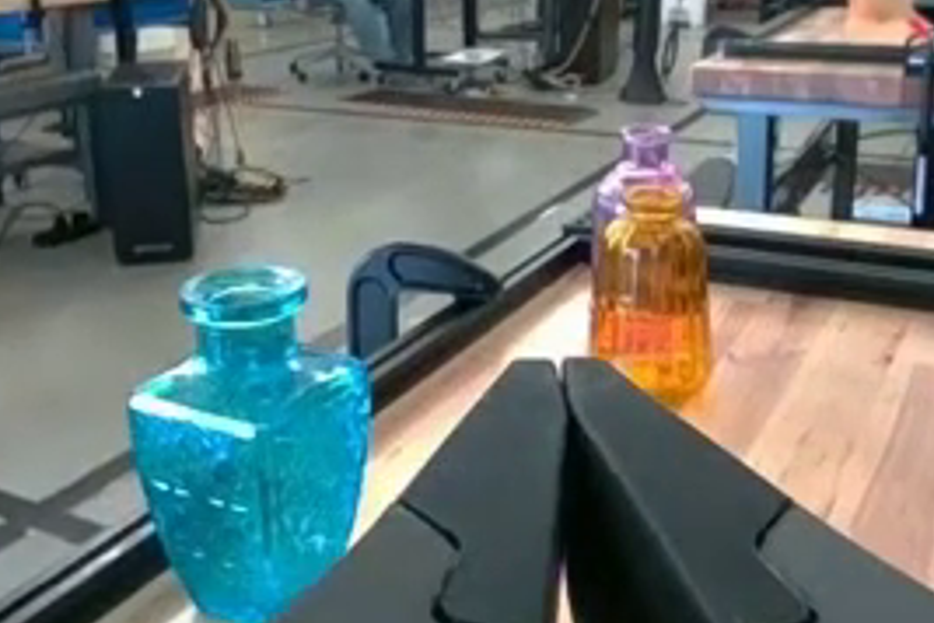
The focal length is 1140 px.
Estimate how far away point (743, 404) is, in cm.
60.3
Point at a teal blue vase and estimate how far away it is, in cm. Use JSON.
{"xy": [253, 421], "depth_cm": 39.1}
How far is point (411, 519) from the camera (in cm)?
7.1
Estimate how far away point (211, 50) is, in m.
5.788
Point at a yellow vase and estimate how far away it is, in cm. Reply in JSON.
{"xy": [648, 274], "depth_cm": 59.4}
